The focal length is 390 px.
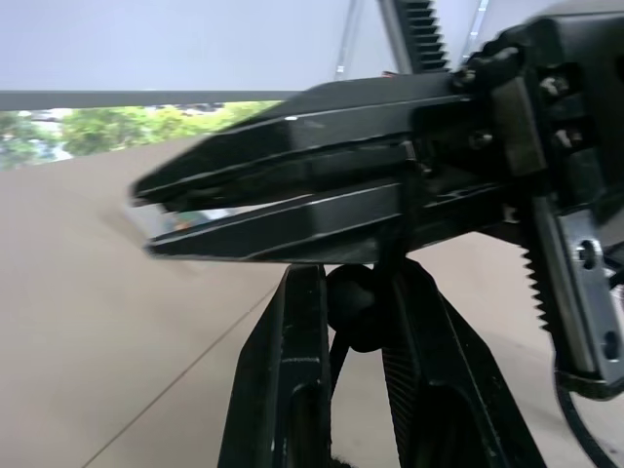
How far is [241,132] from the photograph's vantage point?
0.234ft

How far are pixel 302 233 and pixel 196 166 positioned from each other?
0.024m

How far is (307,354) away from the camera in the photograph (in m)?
0.063

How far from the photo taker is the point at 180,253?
7.4cm

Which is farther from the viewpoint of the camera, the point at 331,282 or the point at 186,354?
the point at 186,354

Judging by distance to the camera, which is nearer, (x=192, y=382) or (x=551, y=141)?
(x=551, y=141)

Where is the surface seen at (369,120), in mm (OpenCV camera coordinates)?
(11, -22, 74)

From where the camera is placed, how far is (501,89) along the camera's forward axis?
0.082m

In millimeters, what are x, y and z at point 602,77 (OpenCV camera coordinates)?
(60, -33, 79)

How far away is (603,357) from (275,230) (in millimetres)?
75

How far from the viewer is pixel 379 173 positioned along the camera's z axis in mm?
79

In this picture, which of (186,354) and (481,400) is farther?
(186,354)

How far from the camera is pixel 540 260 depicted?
0.286 feet

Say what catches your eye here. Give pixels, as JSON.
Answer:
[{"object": "cord knot", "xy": [354, 305]}]

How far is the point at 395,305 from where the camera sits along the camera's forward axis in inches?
2.88

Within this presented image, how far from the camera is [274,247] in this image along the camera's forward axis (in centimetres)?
7.5

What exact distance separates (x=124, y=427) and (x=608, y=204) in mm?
244

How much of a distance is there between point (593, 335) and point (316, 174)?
69 millimetres
